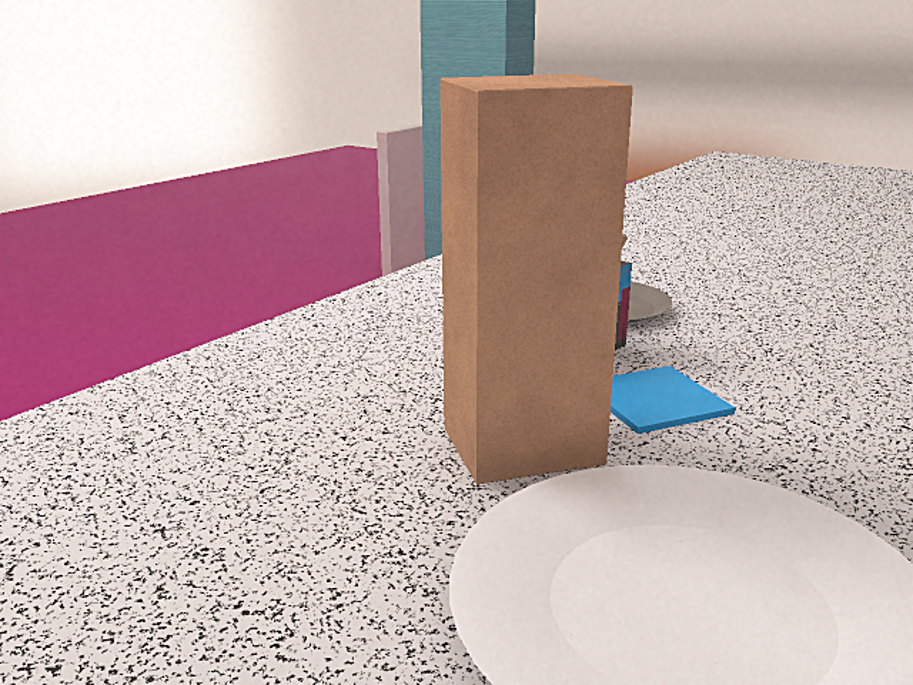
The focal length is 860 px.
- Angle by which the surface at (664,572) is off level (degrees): 0
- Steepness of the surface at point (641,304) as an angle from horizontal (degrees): 2
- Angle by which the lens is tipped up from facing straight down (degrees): 68
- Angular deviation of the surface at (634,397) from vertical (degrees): 90
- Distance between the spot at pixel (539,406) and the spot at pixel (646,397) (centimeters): 15.2
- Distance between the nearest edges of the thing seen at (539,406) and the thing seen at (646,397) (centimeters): 3.6
